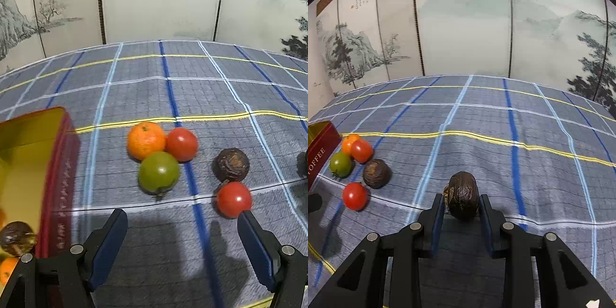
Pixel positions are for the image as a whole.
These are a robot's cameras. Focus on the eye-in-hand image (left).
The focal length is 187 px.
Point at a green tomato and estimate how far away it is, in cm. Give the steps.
Pixel: (159, 172)
Endpoints: (145, 158), (170, 188)
Span in pixels = √((170 − 145)² + (188 − 158)²) = 39 px
Real span ≈ 3.3 cm
Distance = focal length × real span / span in pixels = 187 × 3.3 / 39 = 15.8 cm
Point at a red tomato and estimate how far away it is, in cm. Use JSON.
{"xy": [234, 199], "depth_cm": 14.5}
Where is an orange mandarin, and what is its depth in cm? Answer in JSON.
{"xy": [146, 140], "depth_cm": 17.2}
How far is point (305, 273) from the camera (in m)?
0.053
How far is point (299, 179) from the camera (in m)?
0.190
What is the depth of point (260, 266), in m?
0.072
